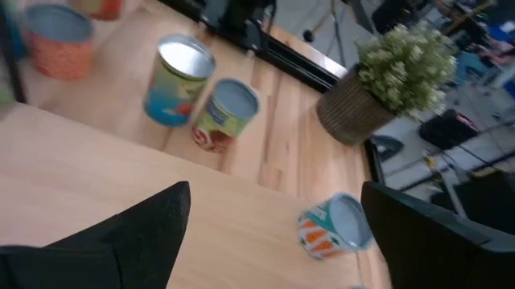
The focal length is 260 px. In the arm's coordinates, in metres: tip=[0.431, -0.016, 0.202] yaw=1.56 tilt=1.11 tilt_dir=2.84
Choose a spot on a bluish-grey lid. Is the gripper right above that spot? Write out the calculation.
Bluish-grey lid: at (54, 21)
Where the gripper would land: (158, 282)
Offset right in the picture ≈ -0.184 m
Offset up in the picture ≈ 0.231 m
Picture right, in the arm's axes = (cos(yaw), sin(yaw)) = (cos(1.56), sin(1.56)) = (0.011, 1.000)
Picture up, in the arm's axes = (-sin(yaw), cos(yaw)) = (-1.000, 0.011)
Move = offset right * picture right + offset up * picture up = -0.184 * (0.011, 1.000) + 0.231 * (-1.000, 0.011) = (-0.233, -0.181) m
New position = tip + move = (0.431, -0.016) + (-0.233, -0.181) = (0.198, -0.197) m
Distance to move = sqrt((-0.233)^2 + (-0.181)^2) = 0.295 m
Lined up (within 0.02 m)? 0.295 >= 0.02, so no
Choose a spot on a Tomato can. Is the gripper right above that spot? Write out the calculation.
Tomato can: at (185, 63)
Where the gripper would land: (158, 282)
Offset right in the picture ≈ -0.042 m (as if seen from straight overhead; perspective puts the point's pixel right of the landing spot)
Offset up in the picture ≈ 0.200 m
Picture right, in the arm's axes = (cos(yaw), sin(yaw)) = (cos(1.56), sin(1.56)) = (0.011, 1.000)
Picture up, in the arm's axes = (-sin(yaw), cos(yaw)) = (-1.000, 0.011)
Move = offset right * picture right + offset up * picture up = -0.042 * (0.011, 1.000) + 0.200 * (-1.000, 0.011) = (-0.200, -0.040) m
New position = tip + move = (0.431, -0.016) + (-0.200, -0.040) = (0.231, -0.056) m
Distance to move = sqrt((-0.200)^2 + (-0.040)^2) = 0.204 m
Lined up (within 0.02 m)? 0.204 >= 0.02, so no
